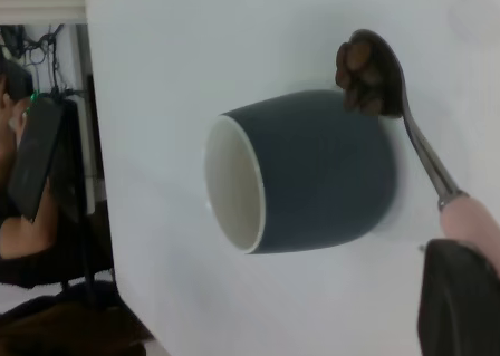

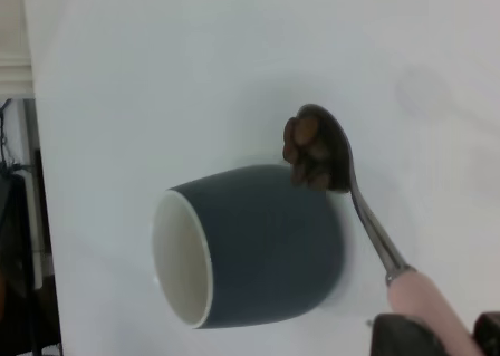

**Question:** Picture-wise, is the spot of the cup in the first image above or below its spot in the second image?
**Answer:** Above.

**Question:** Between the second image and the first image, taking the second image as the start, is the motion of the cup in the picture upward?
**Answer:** Yes.

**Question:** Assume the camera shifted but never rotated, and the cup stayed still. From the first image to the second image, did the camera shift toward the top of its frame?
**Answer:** Yes.

